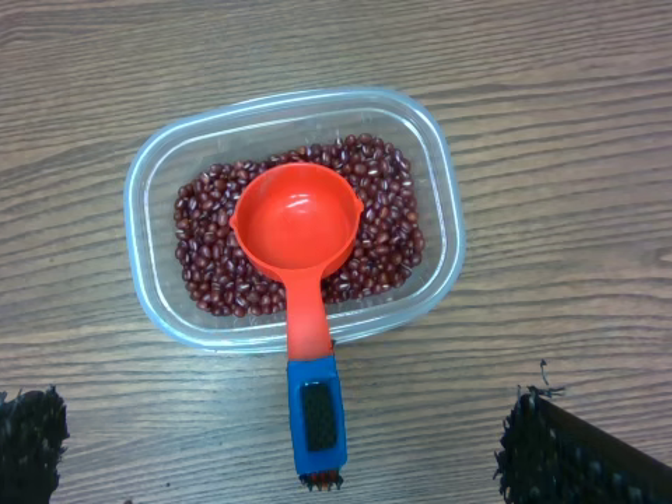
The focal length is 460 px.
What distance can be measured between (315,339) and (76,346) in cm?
17.2

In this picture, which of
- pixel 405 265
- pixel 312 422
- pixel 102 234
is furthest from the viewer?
pixel 102 234

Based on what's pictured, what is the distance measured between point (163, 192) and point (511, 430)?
7.68 inches

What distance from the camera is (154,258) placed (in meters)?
0.214

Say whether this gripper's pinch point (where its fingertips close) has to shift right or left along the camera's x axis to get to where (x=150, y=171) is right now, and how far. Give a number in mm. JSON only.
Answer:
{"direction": "left", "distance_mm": 81}

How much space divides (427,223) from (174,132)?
13.4 cm

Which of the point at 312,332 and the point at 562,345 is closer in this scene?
the point at 312,332

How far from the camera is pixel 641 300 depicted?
0.293 metres

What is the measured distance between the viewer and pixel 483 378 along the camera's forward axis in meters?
0.284

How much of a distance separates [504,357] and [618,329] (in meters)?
0.070

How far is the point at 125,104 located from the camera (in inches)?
11.32

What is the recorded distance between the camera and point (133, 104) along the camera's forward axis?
288 mm

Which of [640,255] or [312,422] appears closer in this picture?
[312,422]

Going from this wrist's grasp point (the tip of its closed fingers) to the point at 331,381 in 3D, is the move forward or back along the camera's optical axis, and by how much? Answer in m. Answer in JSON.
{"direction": "forward", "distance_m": 0.101}

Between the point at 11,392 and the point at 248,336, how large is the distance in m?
0.182

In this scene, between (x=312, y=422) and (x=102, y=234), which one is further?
(x=102, y=234)

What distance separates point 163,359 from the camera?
0.904 feet

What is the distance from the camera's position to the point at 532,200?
29.5 centimetres

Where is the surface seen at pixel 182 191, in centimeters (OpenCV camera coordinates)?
(-8.7, -3.4, 24.9)

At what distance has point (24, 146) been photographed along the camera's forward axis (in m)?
0.282

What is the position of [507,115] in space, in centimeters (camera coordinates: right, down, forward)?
(10.7, -8.7, 29.9)

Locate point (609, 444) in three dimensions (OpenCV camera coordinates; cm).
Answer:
(4.2, 3.0, 7.4)

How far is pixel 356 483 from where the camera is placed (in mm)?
275

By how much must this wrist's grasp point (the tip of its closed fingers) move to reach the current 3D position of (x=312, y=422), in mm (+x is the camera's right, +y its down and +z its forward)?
(0, 36, 95)

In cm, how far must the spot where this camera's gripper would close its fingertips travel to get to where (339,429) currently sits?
10.3

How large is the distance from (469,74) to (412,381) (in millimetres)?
197

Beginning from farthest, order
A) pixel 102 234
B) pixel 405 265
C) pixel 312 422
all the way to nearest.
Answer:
pixel 102 234, pixel 405 265, pixel 312 422
